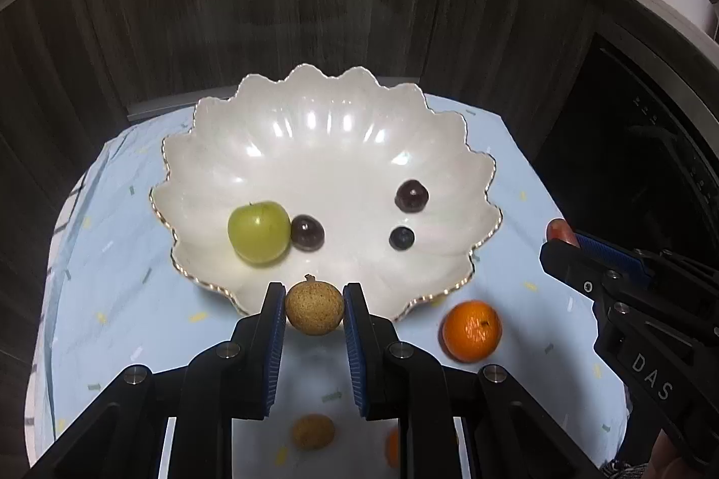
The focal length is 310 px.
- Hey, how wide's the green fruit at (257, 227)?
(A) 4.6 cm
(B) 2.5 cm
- (A)
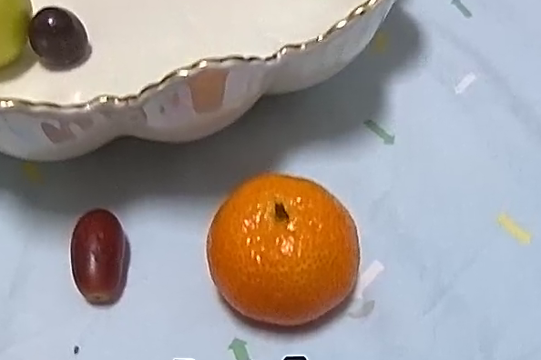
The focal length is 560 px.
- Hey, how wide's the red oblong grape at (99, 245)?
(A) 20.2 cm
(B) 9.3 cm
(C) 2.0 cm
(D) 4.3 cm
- (C)
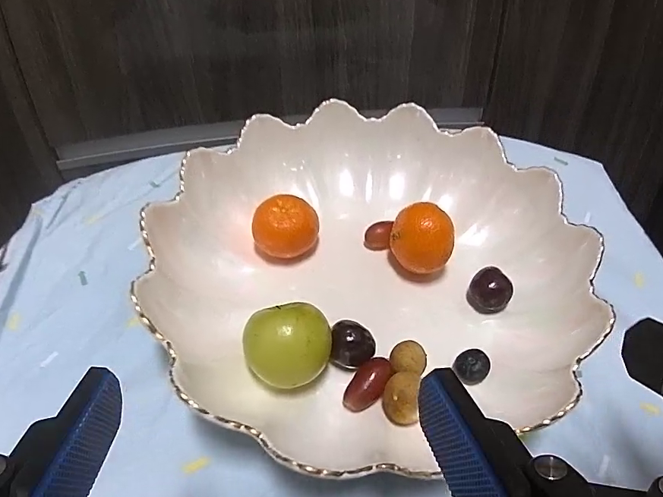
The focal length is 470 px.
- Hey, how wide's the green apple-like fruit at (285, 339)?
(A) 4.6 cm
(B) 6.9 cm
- (A)
